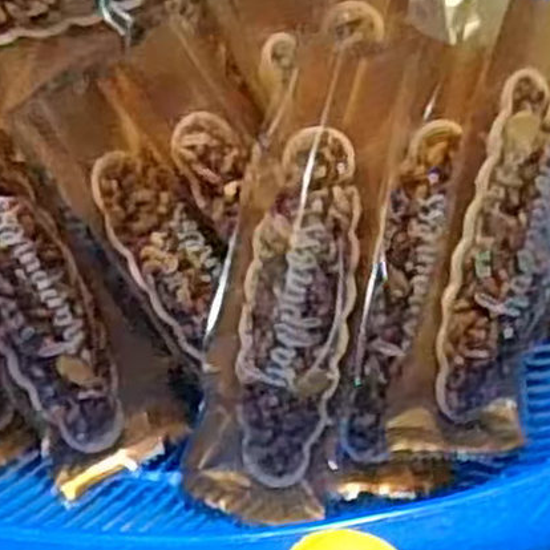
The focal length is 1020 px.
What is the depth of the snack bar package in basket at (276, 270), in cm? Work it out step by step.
Opposite edges: (347, 18), (260, 525)
Real size ≈ 15.1 cm
Size in pixels = √((347 − 260)² + (525 − 18)²) = 514 px
Depth = focal length × real size / size in pixels = 1020 × 15.1 / 514 = 30.0 cm
